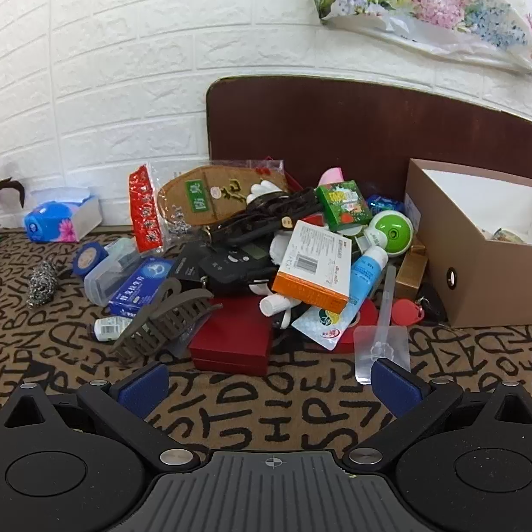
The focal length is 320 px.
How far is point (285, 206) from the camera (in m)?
0.375
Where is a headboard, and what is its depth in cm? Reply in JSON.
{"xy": [318, 124], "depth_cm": 46.2}
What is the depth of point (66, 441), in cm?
5.7
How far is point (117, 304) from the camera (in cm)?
32.4
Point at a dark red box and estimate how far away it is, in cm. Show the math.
Pixel: (235, 340)
Edges: (200, 329), (272, 337)
Apparent size = √((272 − 200)² + (337 − 329)²) = 72 px
Physical size ≈ 6.7 cm
Distance = focal length × physical size ÷ apparent size = 320 × 6.7 ÷ 72 = 29.8 cm
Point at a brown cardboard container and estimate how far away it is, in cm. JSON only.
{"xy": [486, 282], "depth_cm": 28.5}
